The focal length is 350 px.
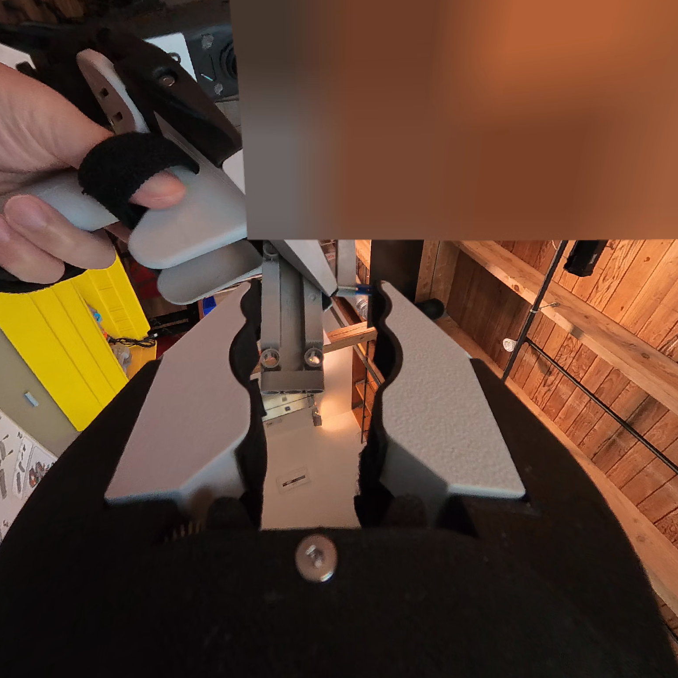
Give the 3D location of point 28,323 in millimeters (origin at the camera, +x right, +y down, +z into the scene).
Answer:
(-375, -22, 406)

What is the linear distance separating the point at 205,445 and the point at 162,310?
491.4cm

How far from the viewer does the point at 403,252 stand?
3.61 metres

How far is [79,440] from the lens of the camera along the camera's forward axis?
70 millimetres

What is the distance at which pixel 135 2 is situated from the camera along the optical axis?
409.9 centimetres

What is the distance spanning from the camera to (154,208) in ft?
0.42

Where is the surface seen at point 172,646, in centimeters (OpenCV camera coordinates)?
(-2.0, 3.6, 4.5)

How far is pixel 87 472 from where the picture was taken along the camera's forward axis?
0.214 ft

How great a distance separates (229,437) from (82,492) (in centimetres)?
2.6

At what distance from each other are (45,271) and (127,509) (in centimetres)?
14.3

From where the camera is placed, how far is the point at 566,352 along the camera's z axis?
9.991 feet

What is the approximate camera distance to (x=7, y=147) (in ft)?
0.40

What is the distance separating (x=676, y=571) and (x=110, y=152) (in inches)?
148.90

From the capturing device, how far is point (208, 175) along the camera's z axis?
0.13m

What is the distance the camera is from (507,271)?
3034mm

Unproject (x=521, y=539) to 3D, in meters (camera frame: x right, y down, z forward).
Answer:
(0.028, 0.031, 0.060)

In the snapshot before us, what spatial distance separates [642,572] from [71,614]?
7.9 centimetres
